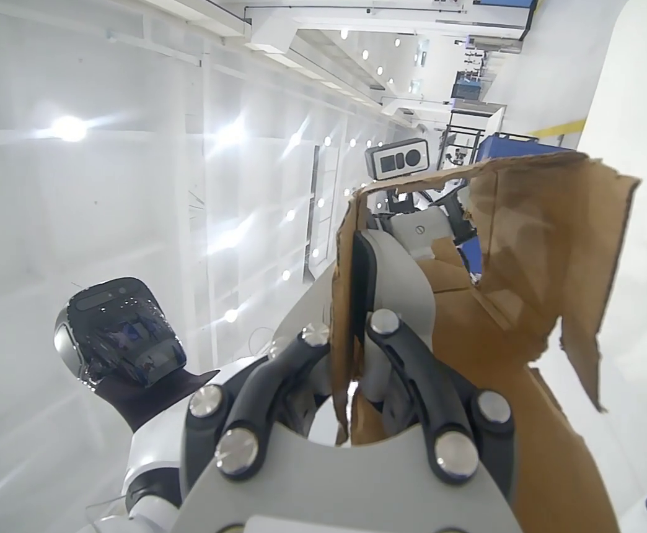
**Question:** Estimate the real-world distance between the spot at pixel (361, 78) and the spot at pixel (204, 125). Report lengths in feet.
**Answer:** 13.0 ft

**Question:** What's the distance to the spot at pixel (204, 125) from the camera position, in feet?
**Answer:** 12.3 ft

**Question:** Work out how far the spot at pixel (486, 96) is from the camera's viewpoint. Report lengths in feet.
**Answer:** 16.1 ft

**Question:** What's nearer the camera in this picture, the spot at pixel (259, 119) or the spot at pixel (80, 185)?
**Answer:** the spot at pixel (80, 185)

**Question:** Which one is less deep in the scene, the spot at pixel (395, 261) or the spot at pixel (131, 179)?
**Answer:** the spot at pixel (395, 261)

**Question:** how far away is the spot at pixel (361, 78) from the camera in this shot
Report lengths in feet.
**Answer:** 19.7 ft

**Question:** Measure how far the spot at pixel (131, 179) and the spot at pixel (486, 96) are from each other. Report lengths in feet.
**Answer:** 18.7 ft

